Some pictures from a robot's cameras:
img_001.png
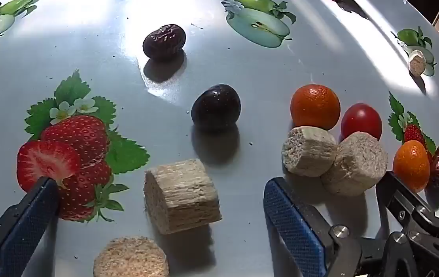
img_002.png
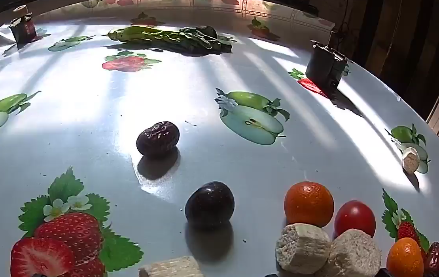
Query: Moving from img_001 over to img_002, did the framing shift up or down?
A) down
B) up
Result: B)
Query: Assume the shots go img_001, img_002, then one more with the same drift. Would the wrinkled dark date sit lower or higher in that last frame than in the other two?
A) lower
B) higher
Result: A)
